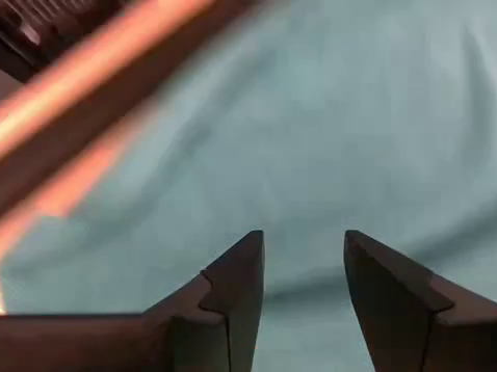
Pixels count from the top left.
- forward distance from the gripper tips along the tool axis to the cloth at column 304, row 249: 5.9 centimetres
